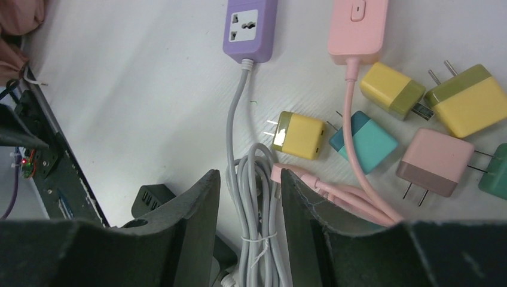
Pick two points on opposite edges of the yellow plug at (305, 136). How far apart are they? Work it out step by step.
Real size ≈ 4.7 cm
Opposite edges: (276, 129), (322, 141)
Size in the image = √((322 − 276)² + (141 − 129)²) = 48 px
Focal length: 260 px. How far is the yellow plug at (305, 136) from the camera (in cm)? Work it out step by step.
Distance = focal length × real size / size in the image = 260 × 4.7 / 48 = 25.5 cm
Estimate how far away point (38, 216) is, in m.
0.501
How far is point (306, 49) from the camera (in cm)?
28.1
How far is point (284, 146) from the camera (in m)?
0.258
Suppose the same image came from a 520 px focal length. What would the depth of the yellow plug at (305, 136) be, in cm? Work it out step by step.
Distance = focal length × real size / size in the image = 520 × 4.7 / 48 = 50.9 cm
